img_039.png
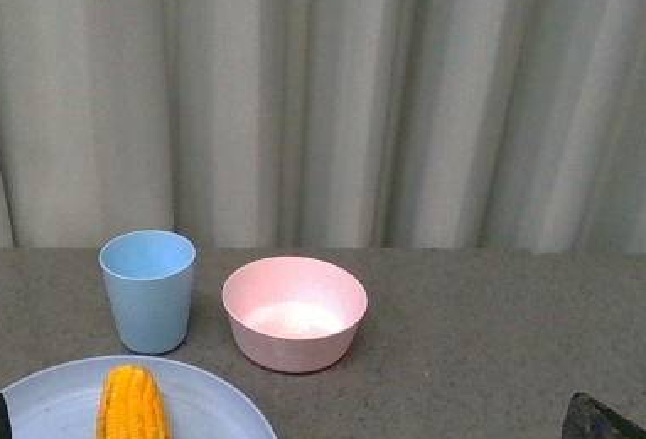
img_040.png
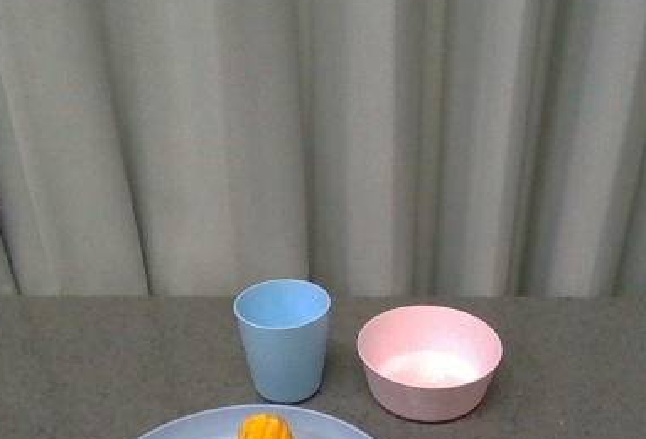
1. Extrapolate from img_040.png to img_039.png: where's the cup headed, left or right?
left
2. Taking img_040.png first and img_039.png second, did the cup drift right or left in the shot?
left
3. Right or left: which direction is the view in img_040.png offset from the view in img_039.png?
left
